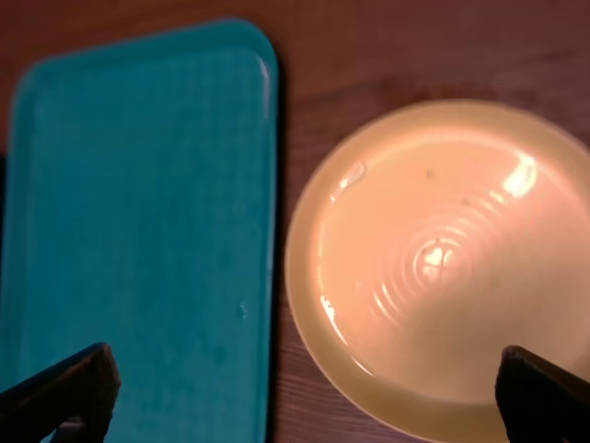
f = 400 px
**Question:** Looking down the gripper's axis, how far ahead of the tips is the light blue plate at pixel <138, 247>, in cm?
**Answer:** 22.1 cm.

**Question:** For the next grasp on the light blue plate at pixel <138, 247>, shift left or shift right?
**Answer:** Left.

